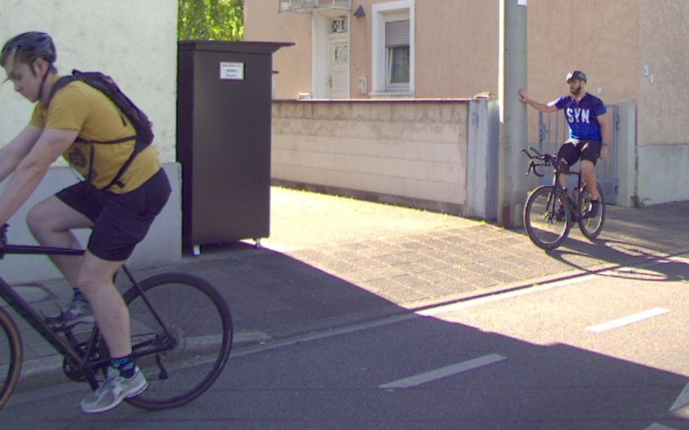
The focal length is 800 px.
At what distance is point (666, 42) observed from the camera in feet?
39.9

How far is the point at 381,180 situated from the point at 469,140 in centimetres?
184

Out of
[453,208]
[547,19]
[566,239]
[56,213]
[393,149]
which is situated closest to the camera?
[56,213]

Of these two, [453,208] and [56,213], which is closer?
[56,213]

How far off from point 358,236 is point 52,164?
516cm

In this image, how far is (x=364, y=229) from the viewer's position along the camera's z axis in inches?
357

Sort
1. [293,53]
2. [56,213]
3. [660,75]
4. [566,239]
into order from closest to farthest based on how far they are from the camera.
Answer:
[56,213] < [566,239] < [660,75] < [293,53]

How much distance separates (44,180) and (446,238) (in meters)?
5.46

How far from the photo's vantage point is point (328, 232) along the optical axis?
28.8 feet

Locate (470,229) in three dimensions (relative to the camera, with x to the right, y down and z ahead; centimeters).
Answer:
(145, 16, 911)

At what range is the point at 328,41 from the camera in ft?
60.1

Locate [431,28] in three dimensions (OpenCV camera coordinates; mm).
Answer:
(1710, -3495, 15232)

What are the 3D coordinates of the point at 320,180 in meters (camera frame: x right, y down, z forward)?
(-0.37, -0.52, 12.68)

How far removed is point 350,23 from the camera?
17233 mm

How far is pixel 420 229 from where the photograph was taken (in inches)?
357

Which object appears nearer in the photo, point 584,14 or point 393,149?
point 393,149

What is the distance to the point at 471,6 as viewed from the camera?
47.0 ft

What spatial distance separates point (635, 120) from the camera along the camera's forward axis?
11.8 m

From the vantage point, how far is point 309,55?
1851 centimetres

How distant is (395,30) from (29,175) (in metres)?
13.4

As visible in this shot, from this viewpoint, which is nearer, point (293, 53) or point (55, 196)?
point (55, 196)

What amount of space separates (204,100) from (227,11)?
22.6 meters

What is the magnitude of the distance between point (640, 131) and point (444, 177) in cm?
361
